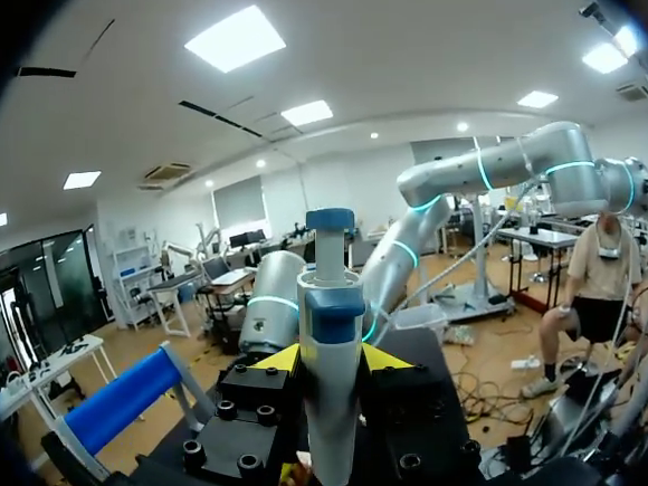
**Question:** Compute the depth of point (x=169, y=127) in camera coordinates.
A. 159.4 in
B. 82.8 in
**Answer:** B.

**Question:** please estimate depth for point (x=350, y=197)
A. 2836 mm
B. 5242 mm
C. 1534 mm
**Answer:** B.

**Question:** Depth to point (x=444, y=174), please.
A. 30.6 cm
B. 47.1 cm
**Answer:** B.

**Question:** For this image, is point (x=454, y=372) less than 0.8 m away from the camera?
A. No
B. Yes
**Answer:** A.

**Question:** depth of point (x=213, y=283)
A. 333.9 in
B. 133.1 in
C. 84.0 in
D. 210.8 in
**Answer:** C.

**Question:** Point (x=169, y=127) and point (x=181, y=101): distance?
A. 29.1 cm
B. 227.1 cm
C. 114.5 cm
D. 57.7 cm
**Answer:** D.

